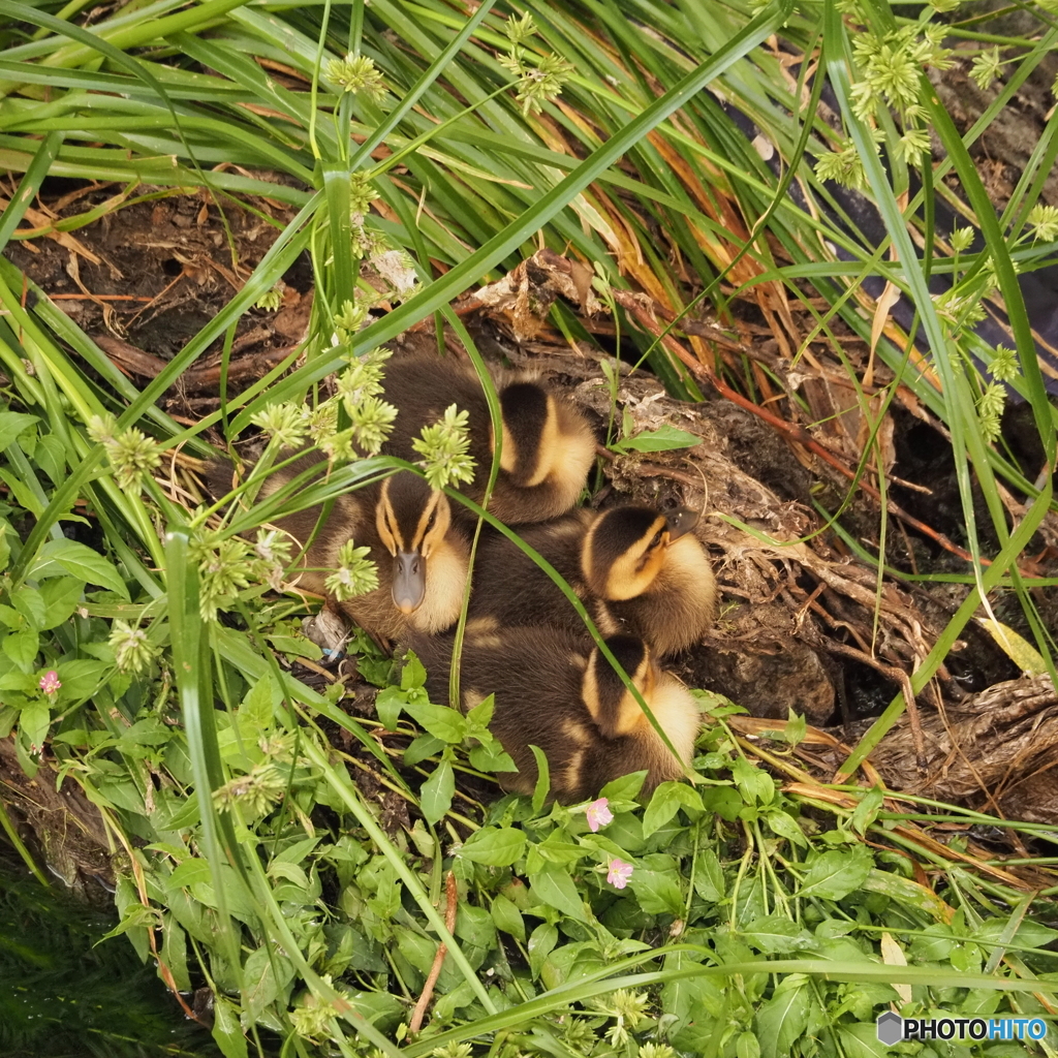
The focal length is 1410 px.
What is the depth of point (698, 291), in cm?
77.0
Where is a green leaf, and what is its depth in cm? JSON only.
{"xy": [79, 565], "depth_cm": 59.9}
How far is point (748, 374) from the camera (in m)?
0.760
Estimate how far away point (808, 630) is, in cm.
70.4
